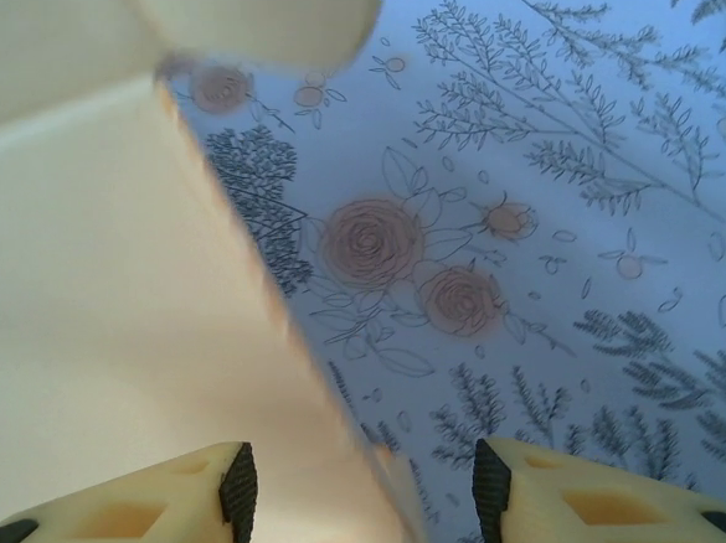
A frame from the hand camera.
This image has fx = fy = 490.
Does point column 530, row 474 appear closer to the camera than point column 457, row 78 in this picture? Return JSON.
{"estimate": true}

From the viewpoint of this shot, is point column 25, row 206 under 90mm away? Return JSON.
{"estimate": false}

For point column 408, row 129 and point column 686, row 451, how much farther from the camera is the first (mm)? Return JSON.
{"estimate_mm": 51}

